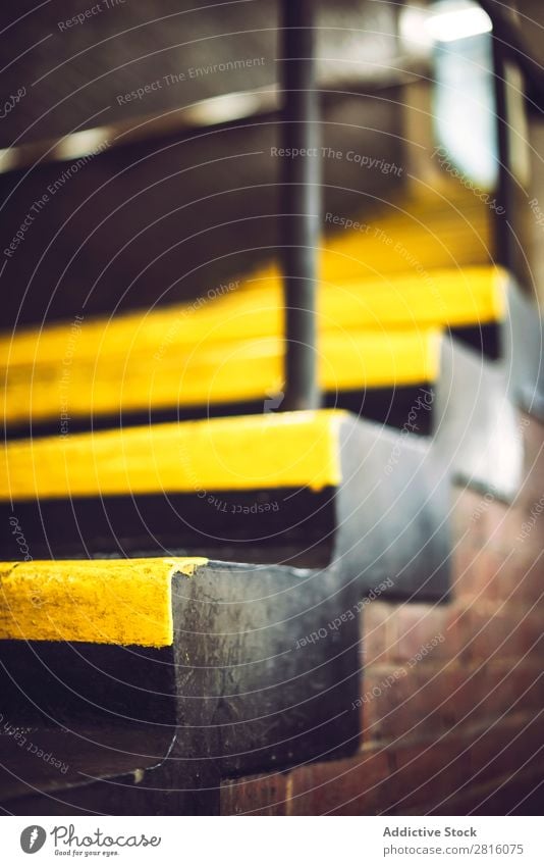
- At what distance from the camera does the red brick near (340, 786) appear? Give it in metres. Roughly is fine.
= 2.3
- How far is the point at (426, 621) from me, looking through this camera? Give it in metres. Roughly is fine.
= 2.5
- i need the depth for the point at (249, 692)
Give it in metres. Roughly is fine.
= 2.0
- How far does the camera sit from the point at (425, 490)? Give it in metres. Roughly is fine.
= 2.5
